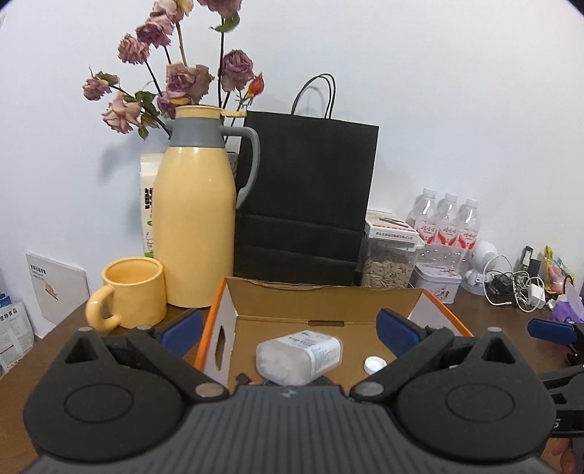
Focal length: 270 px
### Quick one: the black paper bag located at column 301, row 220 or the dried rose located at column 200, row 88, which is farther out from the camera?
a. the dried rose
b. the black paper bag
b.

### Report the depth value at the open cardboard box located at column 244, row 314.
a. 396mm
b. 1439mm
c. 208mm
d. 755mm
a.

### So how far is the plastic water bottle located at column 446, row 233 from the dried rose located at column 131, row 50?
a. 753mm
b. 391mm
a.

